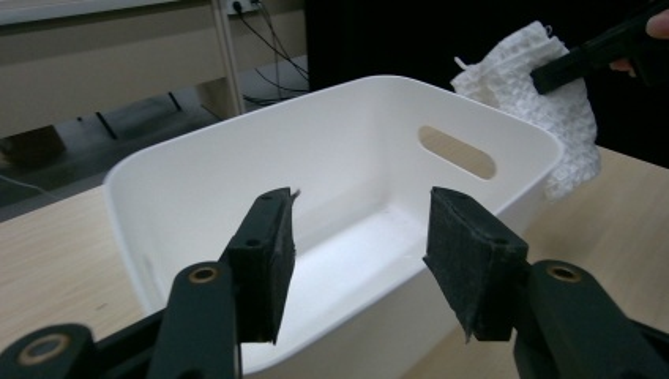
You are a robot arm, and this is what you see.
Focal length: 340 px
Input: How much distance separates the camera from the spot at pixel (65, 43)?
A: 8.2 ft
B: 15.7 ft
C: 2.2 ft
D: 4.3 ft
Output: D
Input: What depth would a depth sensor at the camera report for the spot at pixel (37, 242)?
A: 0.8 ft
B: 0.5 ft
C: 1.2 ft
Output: C
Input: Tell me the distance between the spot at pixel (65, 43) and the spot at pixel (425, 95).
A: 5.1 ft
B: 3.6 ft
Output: A
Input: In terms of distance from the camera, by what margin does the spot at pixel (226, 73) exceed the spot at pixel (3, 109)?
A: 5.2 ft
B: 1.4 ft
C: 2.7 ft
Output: B
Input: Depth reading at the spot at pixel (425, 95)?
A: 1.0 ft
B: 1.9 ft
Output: A
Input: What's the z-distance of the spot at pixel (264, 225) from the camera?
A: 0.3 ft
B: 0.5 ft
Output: A
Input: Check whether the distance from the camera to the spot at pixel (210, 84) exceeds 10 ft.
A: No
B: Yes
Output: A
